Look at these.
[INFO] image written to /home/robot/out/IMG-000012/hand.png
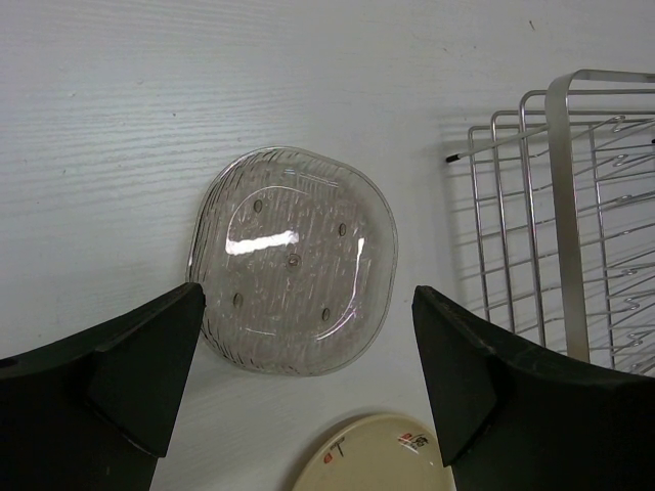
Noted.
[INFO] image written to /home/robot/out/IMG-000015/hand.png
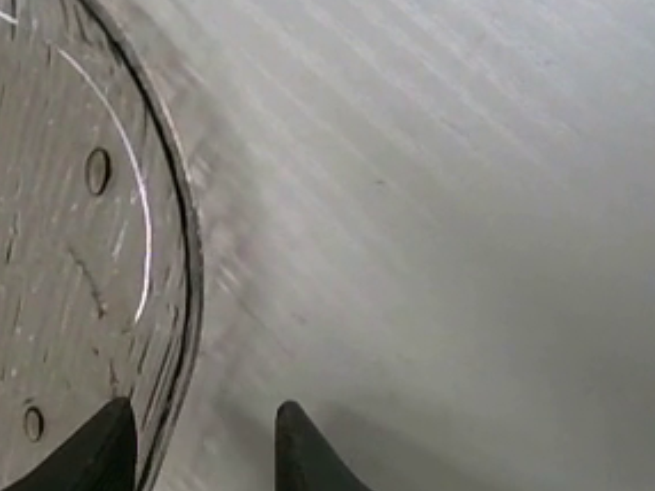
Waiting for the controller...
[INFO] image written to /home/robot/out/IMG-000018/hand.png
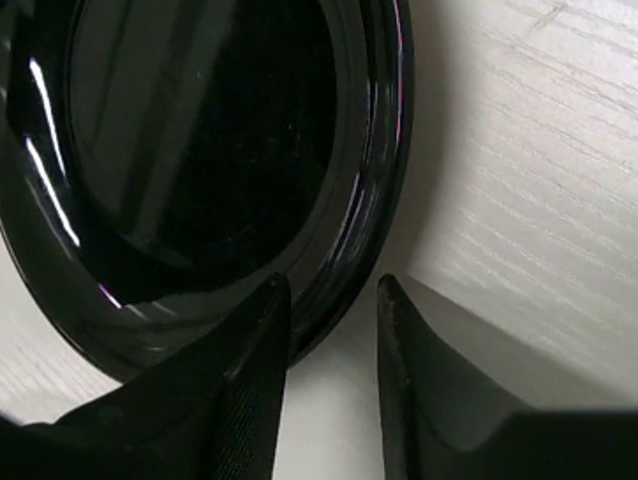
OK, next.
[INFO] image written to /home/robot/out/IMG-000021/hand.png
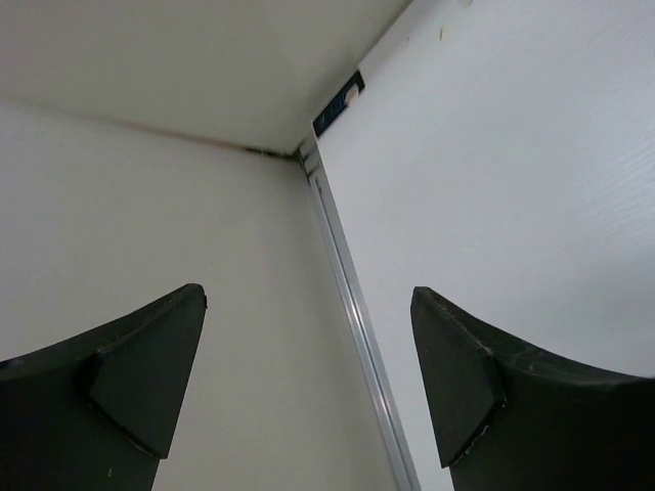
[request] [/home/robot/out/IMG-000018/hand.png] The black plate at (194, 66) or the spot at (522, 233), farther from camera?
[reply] the black plate at (194, 66)
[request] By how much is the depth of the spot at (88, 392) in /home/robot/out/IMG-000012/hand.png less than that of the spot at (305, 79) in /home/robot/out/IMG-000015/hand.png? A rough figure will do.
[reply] 7 cm
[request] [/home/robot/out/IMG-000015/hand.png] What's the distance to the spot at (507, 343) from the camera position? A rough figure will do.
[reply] 14 cm
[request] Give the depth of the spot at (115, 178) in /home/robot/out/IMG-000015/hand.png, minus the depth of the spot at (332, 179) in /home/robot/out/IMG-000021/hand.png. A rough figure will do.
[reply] -38 cm
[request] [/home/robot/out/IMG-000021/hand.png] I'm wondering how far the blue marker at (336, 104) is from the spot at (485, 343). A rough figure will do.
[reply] 50 cm
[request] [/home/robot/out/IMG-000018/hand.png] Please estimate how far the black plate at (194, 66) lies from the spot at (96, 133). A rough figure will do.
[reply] 4 cm
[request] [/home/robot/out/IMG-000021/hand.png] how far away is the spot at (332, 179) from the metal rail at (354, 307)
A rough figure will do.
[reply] 18 cm
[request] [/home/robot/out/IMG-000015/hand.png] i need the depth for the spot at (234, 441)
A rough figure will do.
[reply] 17 cm
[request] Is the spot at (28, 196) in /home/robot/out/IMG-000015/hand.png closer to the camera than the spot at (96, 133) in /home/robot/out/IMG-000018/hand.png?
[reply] yes
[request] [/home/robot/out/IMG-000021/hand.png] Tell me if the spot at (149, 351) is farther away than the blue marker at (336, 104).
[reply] no
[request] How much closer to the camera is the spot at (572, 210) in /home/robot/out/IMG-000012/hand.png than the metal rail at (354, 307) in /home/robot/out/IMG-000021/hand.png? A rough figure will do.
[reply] 30 cm
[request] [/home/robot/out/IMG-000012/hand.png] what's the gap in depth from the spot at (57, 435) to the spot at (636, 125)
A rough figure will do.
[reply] 40 cm
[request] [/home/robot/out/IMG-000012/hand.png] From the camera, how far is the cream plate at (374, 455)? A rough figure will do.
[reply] 30 cm
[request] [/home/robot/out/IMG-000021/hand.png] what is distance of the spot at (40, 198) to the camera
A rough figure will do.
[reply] 41 cm
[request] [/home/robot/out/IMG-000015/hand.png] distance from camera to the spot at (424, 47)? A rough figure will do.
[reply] 14 cm
